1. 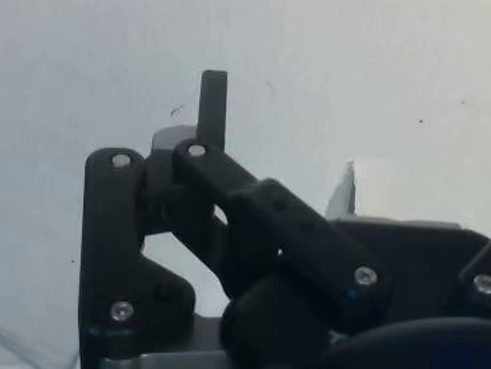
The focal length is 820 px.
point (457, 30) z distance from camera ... 60 cm
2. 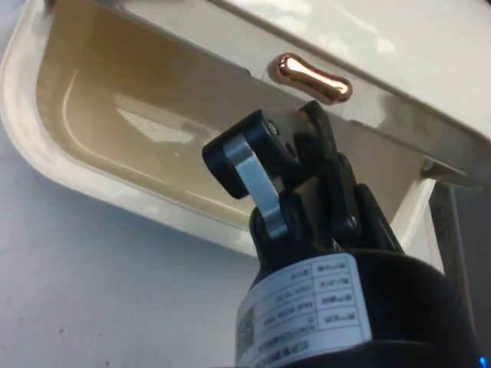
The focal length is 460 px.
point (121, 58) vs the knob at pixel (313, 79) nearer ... the knob at pixel (313, 79)
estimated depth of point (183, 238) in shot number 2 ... 49 cm
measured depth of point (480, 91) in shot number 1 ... 63 cm
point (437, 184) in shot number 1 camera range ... 70 cm
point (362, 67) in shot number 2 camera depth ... 25 cm
